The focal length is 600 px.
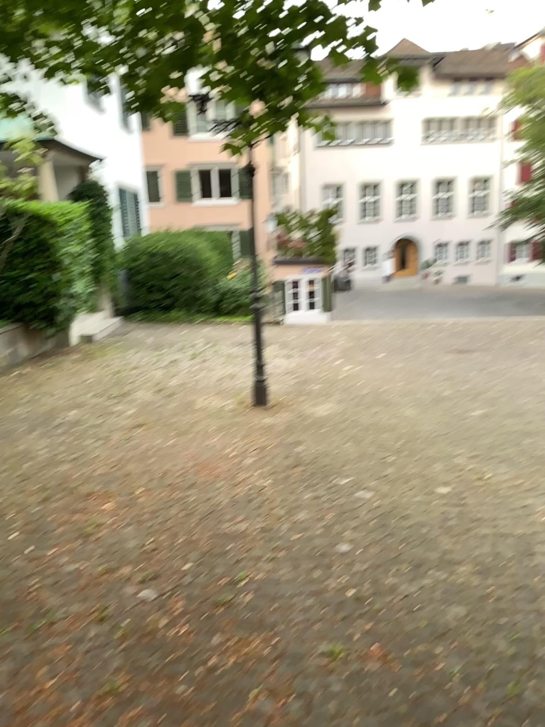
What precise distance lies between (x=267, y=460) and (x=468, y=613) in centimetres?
238

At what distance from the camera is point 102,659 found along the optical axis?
239cm

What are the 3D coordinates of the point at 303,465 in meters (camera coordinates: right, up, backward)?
(0.23, -0.80, -4.66)

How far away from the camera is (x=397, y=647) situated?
2.41m

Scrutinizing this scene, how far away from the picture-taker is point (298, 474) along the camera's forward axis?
4.47 meters

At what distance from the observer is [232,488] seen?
421cm

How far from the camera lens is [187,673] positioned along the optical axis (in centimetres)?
229

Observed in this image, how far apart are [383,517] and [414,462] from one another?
1.07 m

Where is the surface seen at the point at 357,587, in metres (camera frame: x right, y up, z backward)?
(0.40, -1.07, -2.87)

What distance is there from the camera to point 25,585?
2.98m

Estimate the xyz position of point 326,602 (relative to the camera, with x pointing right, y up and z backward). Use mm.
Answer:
(241, -1097, -2758)

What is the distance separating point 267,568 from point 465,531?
3.92ft

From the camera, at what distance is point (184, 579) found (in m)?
2.99

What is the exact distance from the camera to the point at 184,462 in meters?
4.78

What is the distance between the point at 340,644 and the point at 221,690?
1.73 ft

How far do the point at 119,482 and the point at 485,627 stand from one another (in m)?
2.73

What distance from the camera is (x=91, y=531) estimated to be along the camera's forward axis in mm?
3572
